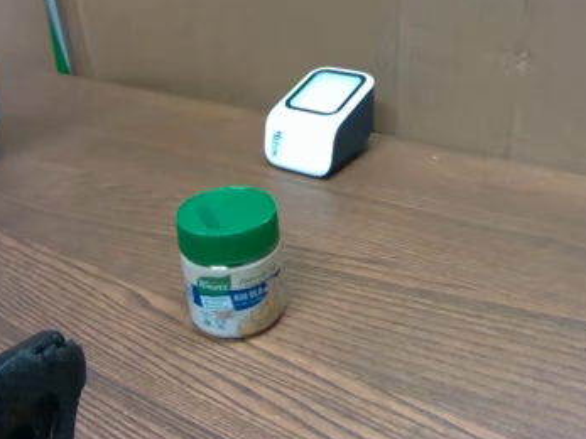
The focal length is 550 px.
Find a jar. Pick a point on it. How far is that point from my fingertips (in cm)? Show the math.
Where the fingertips would meet: at (362, 363), depth ≈ 9.5 cm
Jar: at (227, 216), depth ≈ 35.5 cm
Forward = object depth - fingertip depth = 35.5 - 9.5 = 26.0 cm
Right of the fingertips ≈ -8.8 cm
Down from the fingertips ≈ 0.1 cm
Straight-line distance = √(forward² + right² + down²) = √(26.0² + (-8.8)² + 0.1²) = 27.4 cm
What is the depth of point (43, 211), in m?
0.53
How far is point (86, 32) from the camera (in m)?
0.99
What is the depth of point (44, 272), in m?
0.44
